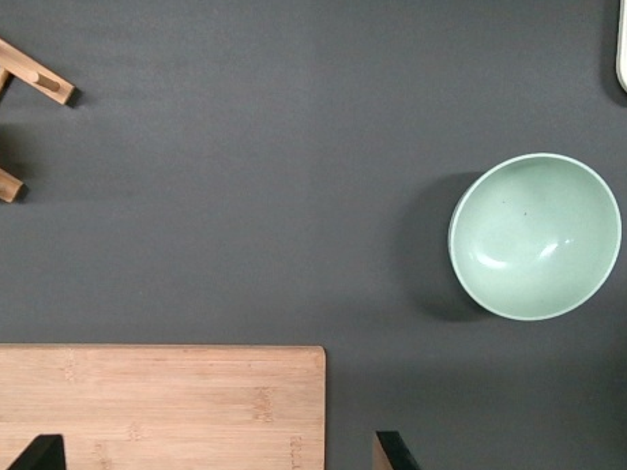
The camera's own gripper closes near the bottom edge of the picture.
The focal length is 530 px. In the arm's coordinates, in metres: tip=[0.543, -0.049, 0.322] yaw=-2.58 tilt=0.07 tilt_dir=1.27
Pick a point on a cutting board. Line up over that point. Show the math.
Cutting board: at (194, 442)
Going straight down, the gripper lands at: (262, 287)
Error right in the picture ≈ -0.067 m
Error up in the picture ≈ -0.147 m
Picture right, in the arm's axes = (cos(yaw), sin(yaw)) = (cos(-2.58), sin(-2.58)) = (-0.846, -0.533)
Picture up, in the arm's axes = (-sin(yaw), cos(yaw)) = (0.533, -0.846)
Move = error right × picture right + error up × picture up = -0.067 × (-0.846, -0.533) + (-0.147) × (0.533, -0.846) = (-0.022, 0.160) m
Goal = tip + move = (0.543, -0.049) + (-0.022, 0.160) = (0.521, 0.111) m
Length of the move = √((-0.022)² + 0.160²) = 0.162 m
Already lined up (within 0.02 m)? 0.162 ≥ 0.02, so no
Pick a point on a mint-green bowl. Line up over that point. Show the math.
Mint-green bowl: at (533, 237)
Going straight down, the gripper lands at: (262, 287)
Error right in the picture ≈ 0.240 m
Error up in the picture ≈ 0.043 m
Picture right, in the arm's axes = (cos(yaw), sin(yaw)) = (cos(-2.58), sin(-2.58)) = (-0.846, -0.533)
Picture up, in the arm's axes = (-sin(yaw), cos(yaw)) = (0.533, -0.846)
Move = error right × picture right + error up × picture up = 0.240 × (-0.846, -0.533) + 0.043 × (0.533, -0.846) = (-0.180, -0.164) m
Goal = tip + move = (0.543, -0.049) + (-0.180, -0.164) = (0.363, -0.213) m
Length of the move = √((-0.180)² + (-0.164)²) = 0.244 m
Already lined up (within 0.02 m)? 0.244 ≥ 0.02, so no
